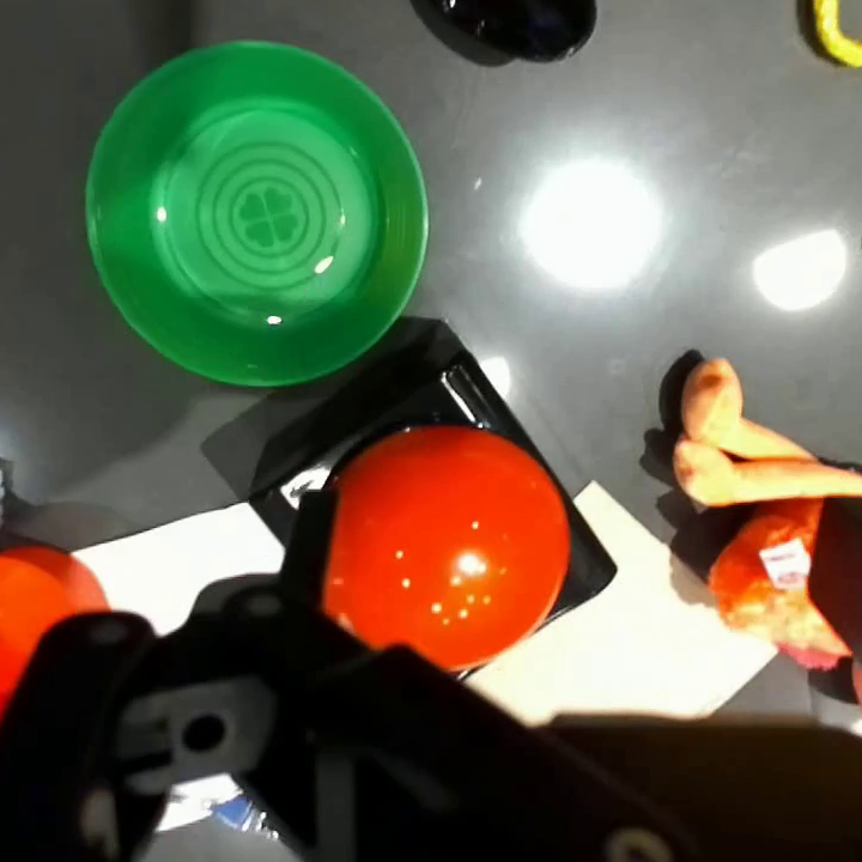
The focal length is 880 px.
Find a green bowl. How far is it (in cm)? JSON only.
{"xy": [259, 216], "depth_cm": 35.2}
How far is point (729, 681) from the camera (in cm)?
43.0
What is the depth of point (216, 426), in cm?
38.0
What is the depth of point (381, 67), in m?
0.345
